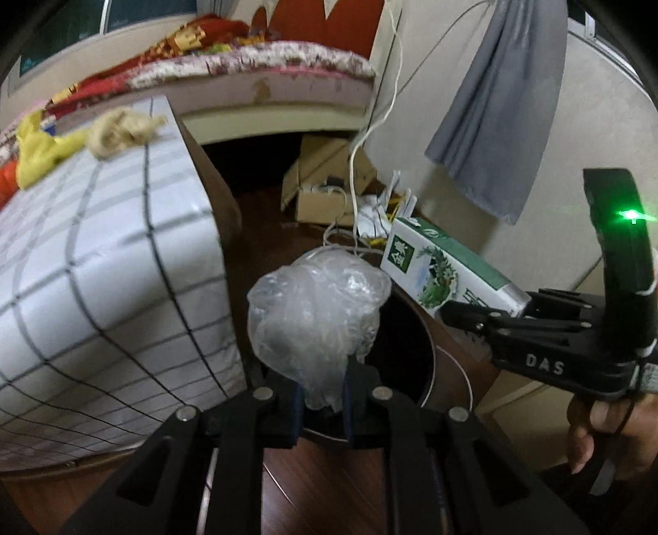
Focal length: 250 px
Which is nearer to the camera, would you say: the dark round bin near (411, 342) or the spot at pixel (114, 248)?
spot at pixel (114, 248)

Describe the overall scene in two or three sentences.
A wide-angle view shows a room with a dark wooden floor, a table under a checked cloth on the left and what looks like a bed behind it. A black gripper reaches in from the bottom toward crumpled clear plastic at a dark round bin. On the right, a hand holds another black device with a green light, near a white and green carton.

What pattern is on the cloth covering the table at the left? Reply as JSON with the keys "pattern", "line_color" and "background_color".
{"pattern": "grid", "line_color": "black", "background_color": "white"}

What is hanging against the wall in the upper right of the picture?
A grey piece of cloth that looks like a curtain.

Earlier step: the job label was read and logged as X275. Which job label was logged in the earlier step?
Label X275

distance the carton near (443, 270) and the spot at pixel (203, 195)
I need it in inches.
6.3

Estimate the real-world distance between the dark round bin near (411, 342) and the spot at pixel (323, 151). I need it in inches.
31.0

